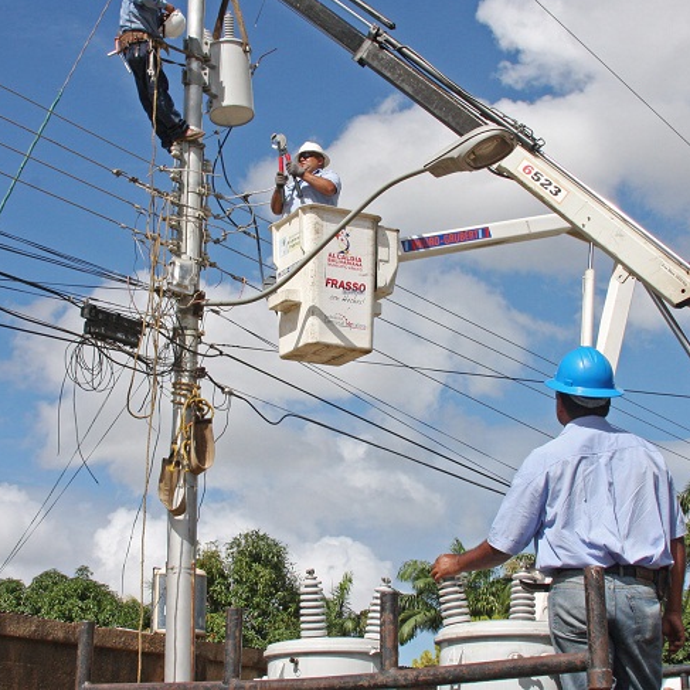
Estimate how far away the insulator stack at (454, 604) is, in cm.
776.2
